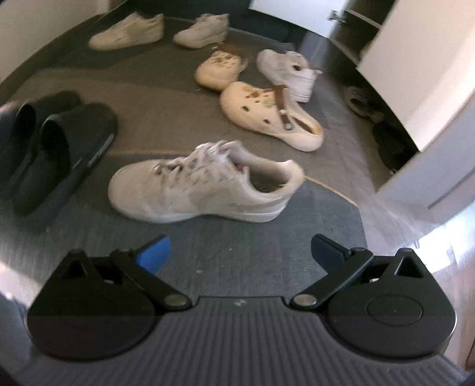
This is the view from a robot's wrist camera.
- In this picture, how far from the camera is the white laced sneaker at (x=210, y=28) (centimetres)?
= 68.8
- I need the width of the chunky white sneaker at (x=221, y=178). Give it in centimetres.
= 9.8
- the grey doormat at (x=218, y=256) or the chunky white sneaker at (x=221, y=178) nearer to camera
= chunky white sneaker
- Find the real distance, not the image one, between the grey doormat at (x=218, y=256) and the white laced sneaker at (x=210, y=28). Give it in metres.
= 0.799
